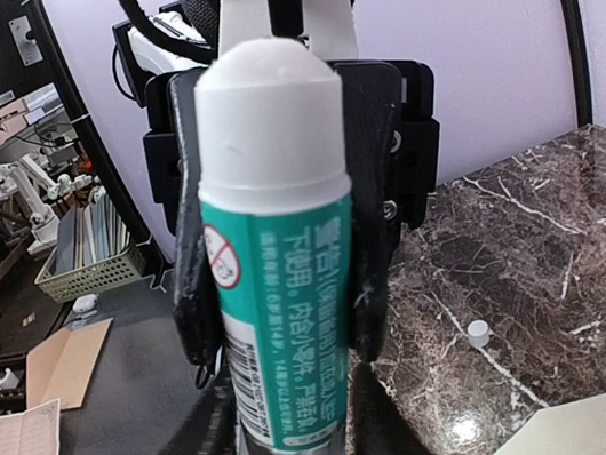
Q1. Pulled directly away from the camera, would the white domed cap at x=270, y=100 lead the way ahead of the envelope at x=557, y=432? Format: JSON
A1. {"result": "no"}

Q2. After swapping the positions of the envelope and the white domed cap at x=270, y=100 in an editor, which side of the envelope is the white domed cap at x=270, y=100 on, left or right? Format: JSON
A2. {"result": "right"}

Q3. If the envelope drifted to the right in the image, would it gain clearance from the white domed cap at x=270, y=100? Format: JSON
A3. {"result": "yes"}

